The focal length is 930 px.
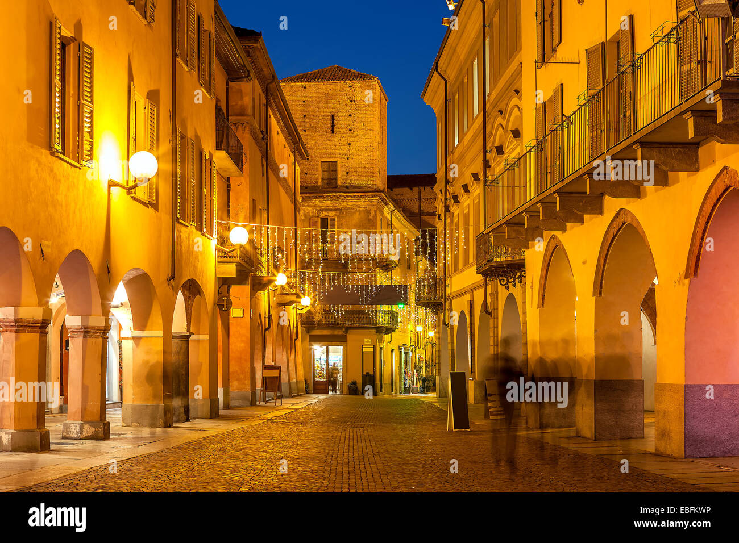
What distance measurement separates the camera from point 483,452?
14.1 meters

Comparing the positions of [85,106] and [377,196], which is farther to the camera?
[377,196]

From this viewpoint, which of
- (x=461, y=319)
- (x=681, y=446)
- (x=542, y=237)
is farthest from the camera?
(x=461, y=319)

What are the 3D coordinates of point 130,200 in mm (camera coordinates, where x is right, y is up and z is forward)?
(-4251, 1259, 16516)

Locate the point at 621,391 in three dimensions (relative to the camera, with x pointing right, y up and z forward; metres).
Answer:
(4.31, -2.05, 15.93)

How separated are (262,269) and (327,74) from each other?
31629mm

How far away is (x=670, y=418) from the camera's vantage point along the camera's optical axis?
12836 millimetres

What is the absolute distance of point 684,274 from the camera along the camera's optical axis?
12.6 metres

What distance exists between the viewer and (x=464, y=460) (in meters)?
13.1

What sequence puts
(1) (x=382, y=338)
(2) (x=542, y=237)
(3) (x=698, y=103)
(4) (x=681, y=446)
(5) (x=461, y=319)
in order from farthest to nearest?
(1) (x=382, y=338), (5) (x=461, y=319), (2) (x=542, y=237), (4) (x=681, y=446), (3) (x=698, y=103)

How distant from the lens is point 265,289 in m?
30.8

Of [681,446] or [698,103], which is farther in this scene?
[681,446]

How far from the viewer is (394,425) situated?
21.6 metres

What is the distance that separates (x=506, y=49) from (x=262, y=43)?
9.64 meters

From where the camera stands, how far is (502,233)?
20797 mm

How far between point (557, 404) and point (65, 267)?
10.1 m

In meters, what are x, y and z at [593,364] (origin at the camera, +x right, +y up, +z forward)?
(3.86, -1.60, 16.00)

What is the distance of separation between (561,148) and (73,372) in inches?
372

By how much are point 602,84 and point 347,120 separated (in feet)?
147

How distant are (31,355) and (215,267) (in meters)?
11.3

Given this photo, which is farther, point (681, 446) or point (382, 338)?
point (382, 338)

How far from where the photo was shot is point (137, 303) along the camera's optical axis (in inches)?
719

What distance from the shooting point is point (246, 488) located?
988 cm
